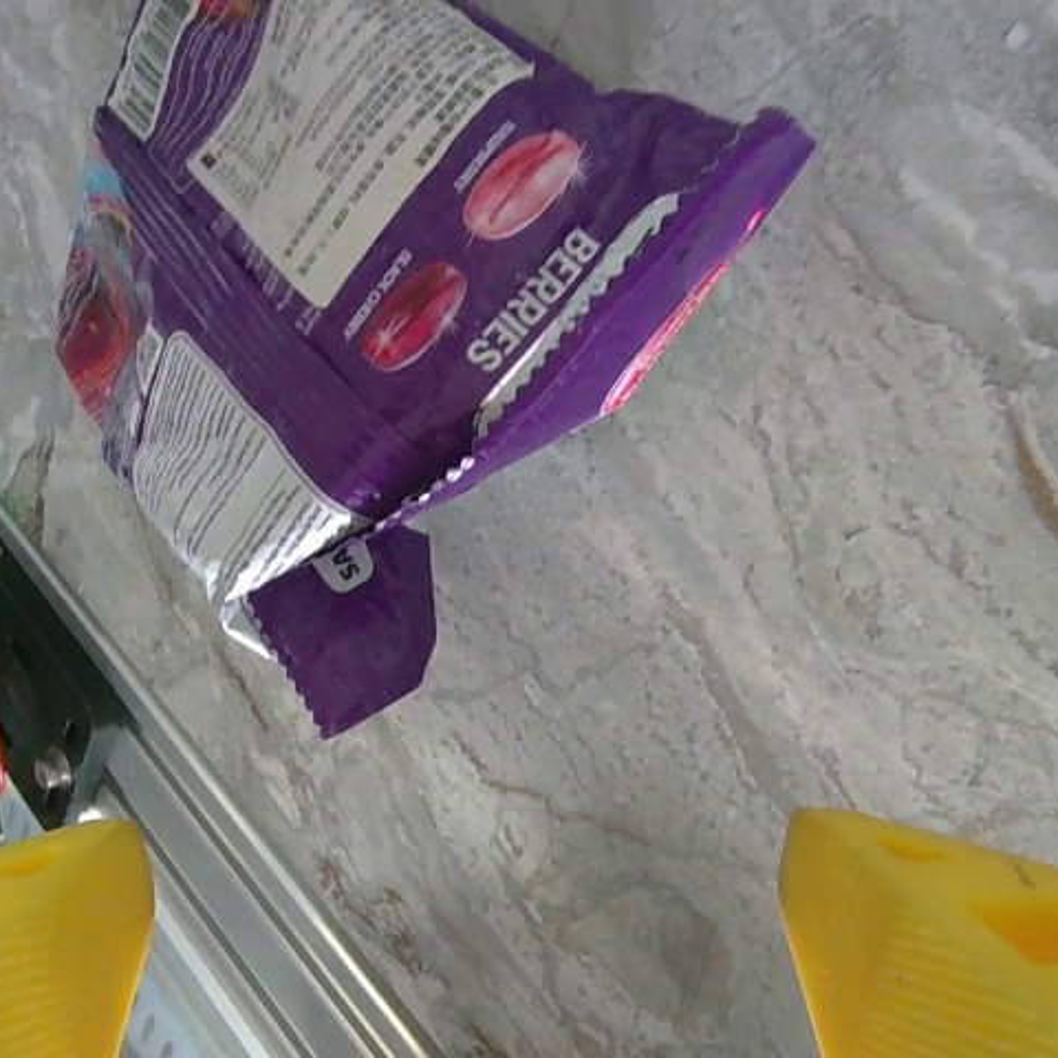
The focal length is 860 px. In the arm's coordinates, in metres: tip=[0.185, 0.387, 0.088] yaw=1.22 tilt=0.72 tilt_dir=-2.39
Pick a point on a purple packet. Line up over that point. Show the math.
Purple packet: at (382, 254)
Spot straight below the gripper: (718, 686)
Gap right in the image ~ -0.035 m
Gap up in the image ~ 0.070 m
Image right, in the arm's axes = (cos(yaw), sin(yaw)) = (cos(1.22), sin(1.22)) = (0.344, 0.939)
Image up, in the arm's axes = (-sin(yaw), cos(yaw)) = (-0.939, 0.344)
Move = gap right * image right + gap up * image up = -0.035 * (0.344, 0.939) + 0.070 * (-0.939, 0.344) = (-0.078, -0.009) m
Goal = tip + move = (0.185, 0.387) + (-0.078, -0.009) = (0.107, 0.378) m
Length of the move = sqrt((-0.078)**2 + (-0.009)**2) = 0.079 m
Lined up already (within 0.02 m)? 0.079 >= 0.02, so no
